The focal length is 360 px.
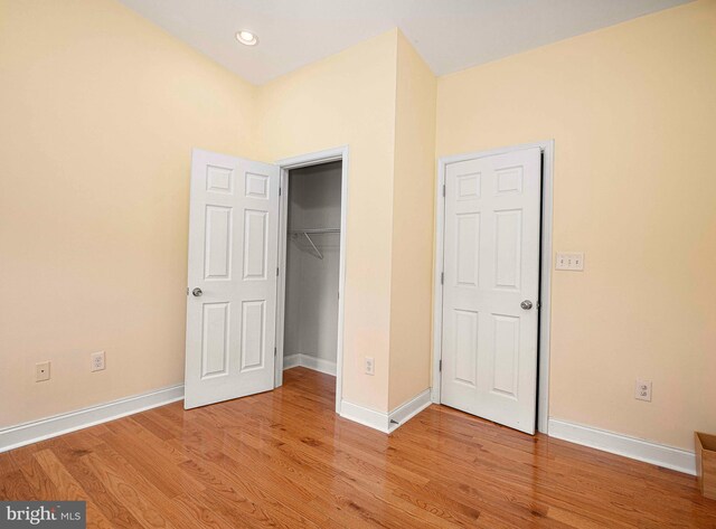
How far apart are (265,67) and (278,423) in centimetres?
297

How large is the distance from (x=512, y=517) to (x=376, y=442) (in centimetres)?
90

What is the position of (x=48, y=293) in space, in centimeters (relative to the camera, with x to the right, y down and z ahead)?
(-198, 19, 228)

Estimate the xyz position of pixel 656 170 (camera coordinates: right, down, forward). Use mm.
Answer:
(1844, -581, 2203)

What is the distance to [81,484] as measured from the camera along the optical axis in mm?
1803

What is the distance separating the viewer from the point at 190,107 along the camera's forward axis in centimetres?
299

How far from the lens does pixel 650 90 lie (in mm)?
2230

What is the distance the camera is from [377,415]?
2541 millimetres

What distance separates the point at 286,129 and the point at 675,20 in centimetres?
278

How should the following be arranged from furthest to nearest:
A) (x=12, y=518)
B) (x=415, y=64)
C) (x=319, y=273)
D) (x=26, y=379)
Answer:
1. (x=319, y=273)
2. (x=415, y=64)
3. (x=26, y=379)
4. (x=12, y=518)

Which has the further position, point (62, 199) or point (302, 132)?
point (302, 132)

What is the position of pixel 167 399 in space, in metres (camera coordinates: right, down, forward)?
(-1.54, 1.09, 2.87)

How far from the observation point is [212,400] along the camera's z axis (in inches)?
112

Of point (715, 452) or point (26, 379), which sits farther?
point (26, 379)

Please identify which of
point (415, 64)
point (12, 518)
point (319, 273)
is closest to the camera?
point (12, 518)

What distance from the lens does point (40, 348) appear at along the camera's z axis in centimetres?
225

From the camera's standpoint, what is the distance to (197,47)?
9.73 feet

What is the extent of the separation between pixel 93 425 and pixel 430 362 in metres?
2.53

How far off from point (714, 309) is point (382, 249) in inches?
78.0

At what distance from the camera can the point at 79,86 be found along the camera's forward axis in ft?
7.80

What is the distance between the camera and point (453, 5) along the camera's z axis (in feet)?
7.52

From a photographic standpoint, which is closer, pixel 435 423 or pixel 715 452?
pixel 715 452

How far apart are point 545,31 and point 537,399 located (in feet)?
8.48
